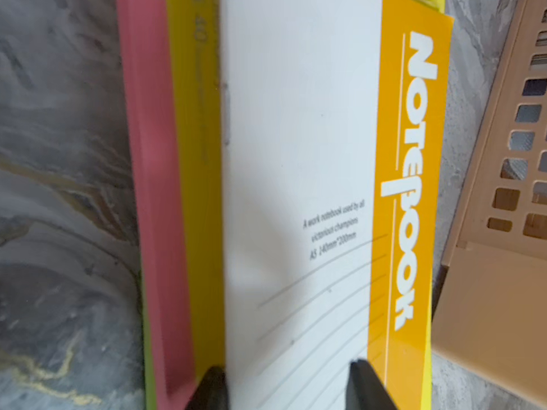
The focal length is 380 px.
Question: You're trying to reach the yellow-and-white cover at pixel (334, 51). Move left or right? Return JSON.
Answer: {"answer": "right"}

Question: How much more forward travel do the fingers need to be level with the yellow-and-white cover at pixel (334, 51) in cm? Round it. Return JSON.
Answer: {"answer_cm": 5}

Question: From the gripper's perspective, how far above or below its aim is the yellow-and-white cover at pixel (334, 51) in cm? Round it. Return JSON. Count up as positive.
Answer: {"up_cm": 7}

